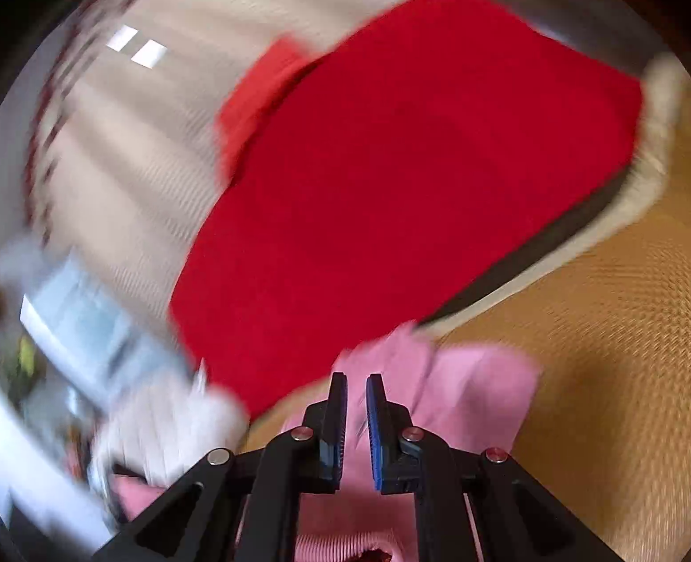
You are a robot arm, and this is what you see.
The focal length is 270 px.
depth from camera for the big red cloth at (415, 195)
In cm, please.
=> Roughly 43.4 cm.
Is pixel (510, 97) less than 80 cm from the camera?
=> yep
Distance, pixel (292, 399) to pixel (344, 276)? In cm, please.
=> Straight line: 31.5 cm.
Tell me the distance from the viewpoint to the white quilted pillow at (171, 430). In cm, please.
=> About 71.4 cm from the camera.
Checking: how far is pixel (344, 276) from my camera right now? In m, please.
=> It's roughly 0.516 m from the lens.
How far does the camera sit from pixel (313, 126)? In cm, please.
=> 51.9 cm, roughly.
